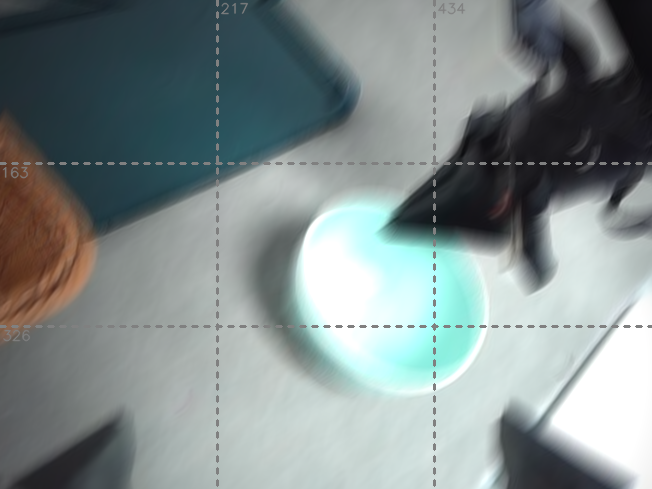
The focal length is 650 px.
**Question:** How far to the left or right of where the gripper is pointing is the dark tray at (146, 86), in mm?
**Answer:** 115 mm to the left

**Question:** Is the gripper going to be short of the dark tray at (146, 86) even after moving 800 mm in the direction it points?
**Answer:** no

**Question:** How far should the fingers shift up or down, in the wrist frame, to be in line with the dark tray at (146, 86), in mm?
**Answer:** 35 mm up

